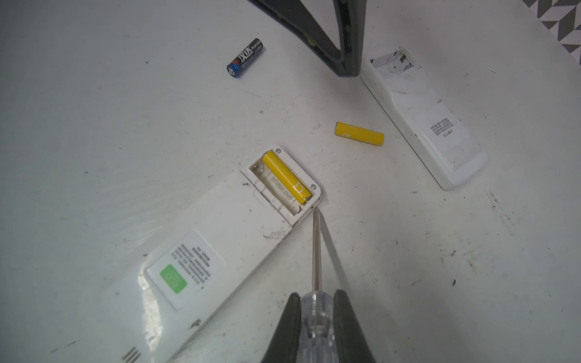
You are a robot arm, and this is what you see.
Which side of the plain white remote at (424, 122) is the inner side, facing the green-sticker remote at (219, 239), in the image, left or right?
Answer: left
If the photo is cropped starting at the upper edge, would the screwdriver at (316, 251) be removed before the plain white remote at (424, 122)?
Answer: no
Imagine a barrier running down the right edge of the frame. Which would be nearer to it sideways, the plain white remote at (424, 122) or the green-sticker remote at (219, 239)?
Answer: the plain white remote
